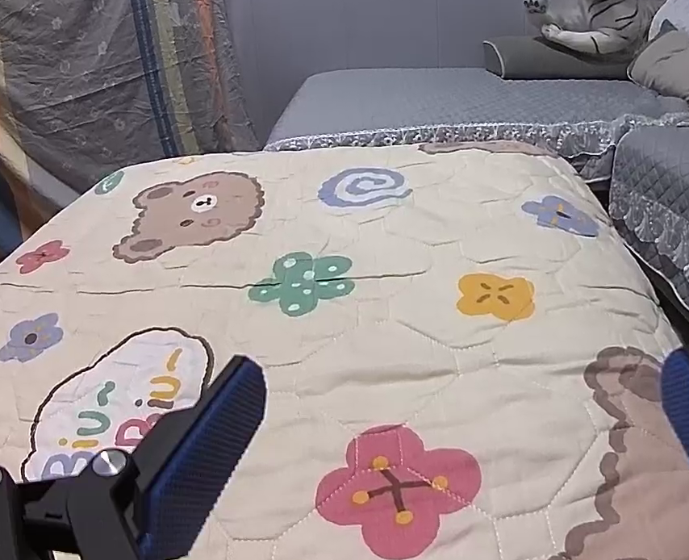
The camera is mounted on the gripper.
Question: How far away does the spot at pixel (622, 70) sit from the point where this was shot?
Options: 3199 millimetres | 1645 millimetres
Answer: 1645 millimetres

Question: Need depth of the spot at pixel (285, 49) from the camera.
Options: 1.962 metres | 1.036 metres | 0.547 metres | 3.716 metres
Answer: 1.962 metres

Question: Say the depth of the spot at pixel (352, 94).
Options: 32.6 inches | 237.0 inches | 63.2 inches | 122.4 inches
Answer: 63.2 inches

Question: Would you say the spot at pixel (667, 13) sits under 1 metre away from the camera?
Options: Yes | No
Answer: No

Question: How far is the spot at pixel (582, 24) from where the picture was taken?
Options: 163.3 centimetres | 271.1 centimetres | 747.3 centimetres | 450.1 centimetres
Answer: 163.3 centimetres

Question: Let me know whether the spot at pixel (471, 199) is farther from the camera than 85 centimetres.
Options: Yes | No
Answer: No

